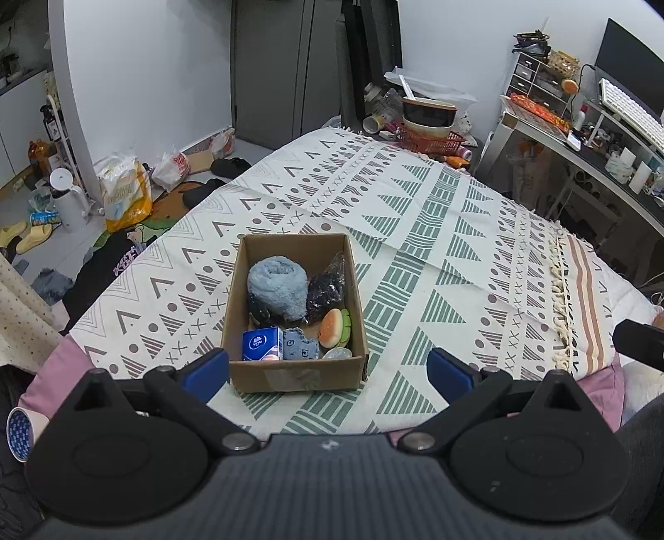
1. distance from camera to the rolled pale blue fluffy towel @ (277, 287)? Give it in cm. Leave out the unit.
39.6
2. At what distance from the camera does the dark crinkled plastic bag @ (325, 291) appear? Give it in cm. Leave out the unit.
41.4
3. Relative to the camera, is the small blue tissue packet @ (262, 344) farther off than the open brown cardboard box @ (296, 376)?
Yes
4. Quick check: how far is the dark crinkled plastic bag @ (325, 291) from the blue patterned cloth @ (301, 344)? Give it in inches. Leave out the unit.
3.1
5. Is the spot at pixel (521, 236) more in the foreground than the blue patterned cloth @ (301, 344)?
No
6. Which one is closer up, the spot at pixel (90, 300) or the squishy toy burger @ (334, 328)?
squishy toy burger @ (334, 328)
